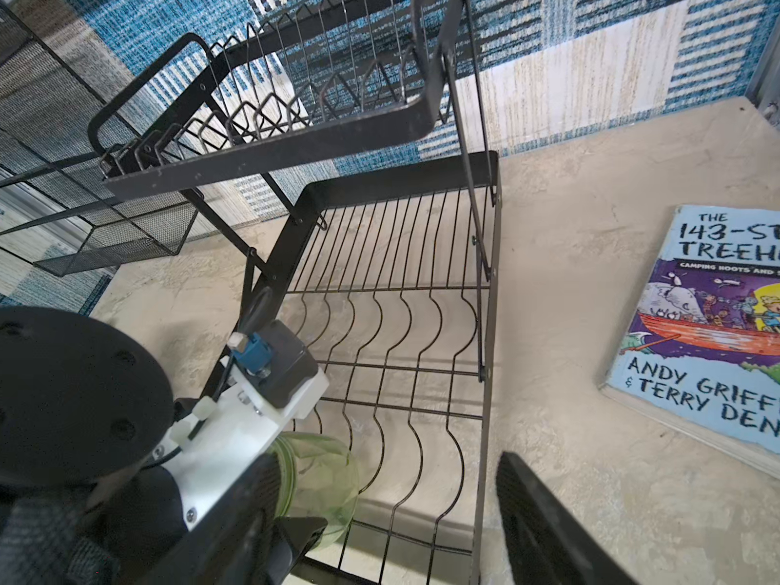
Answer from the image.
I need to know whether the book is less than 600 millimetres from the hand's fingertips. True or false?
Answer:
true
